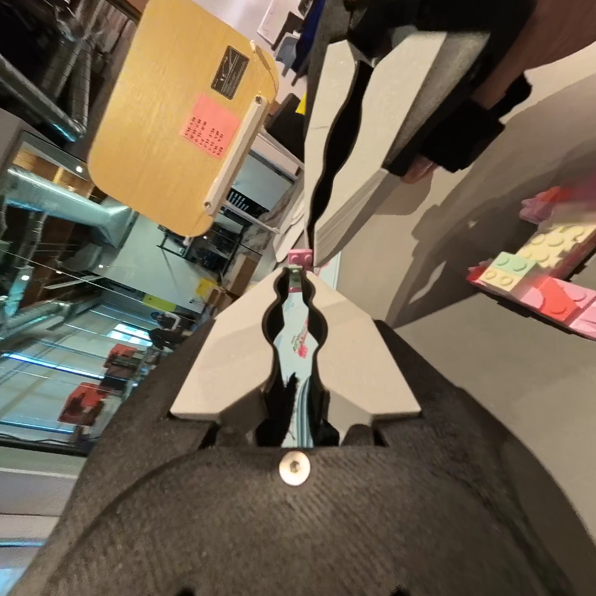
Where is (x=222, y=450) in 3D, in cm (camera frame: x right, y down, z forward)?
(-1.6, 3.2, 5.3)

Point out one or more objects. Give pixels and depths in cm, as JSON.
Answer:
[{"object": "small pink brick", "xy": [300, 257], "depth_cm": 15.4}]

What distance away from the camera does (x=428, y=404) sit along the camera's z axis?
6.7 cm

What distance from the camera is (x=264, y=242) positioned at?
4.203 metres

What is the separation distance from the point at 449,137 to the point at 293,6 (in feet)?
20.478

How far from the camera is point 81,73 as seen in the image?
8.650 ft

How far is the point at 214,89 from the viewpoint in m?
0.423

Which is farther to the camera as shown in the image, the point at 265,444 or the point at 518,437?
the point at 265,444

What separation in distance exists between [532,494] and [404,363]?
0.272 ft

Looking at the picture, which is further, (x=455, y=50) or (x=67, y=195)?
(x=67, y=195)

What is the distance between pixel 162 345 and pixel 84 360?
2.780 metres

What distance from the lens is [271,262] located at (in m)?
0.567

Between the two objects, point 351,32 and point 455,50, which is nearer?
point 455,50

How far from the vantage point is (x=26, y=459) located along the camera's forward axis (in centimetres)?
239.5

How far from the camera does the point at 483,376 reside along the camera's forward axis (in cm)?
12.8

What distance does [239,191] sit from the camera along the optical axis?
4.704 meters

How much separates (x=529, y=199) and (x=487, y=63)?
0.096m

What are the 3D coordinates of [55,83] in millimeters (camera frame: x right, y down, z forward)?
(-2340, -2062, 2409)
